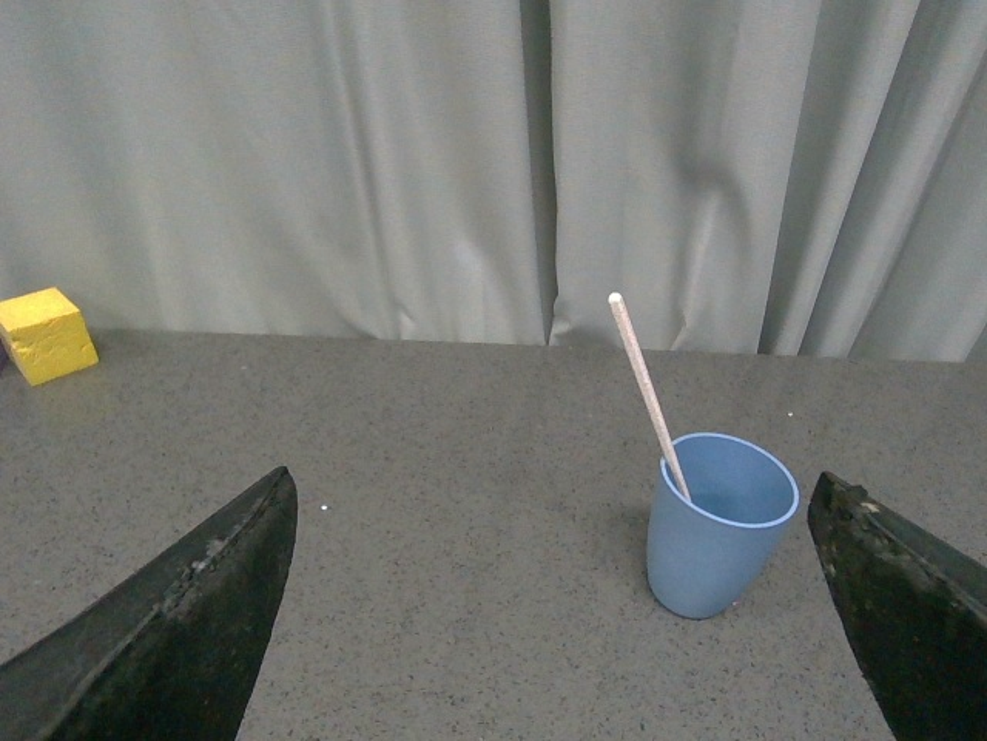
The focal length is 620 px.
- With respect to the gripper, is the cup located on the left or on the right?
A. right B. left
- A
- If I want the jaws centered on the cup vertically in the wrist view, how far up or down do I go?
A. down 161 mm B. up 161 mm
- A
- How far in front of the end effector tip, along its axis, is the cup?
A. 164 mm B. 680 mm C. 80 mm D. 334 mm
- A
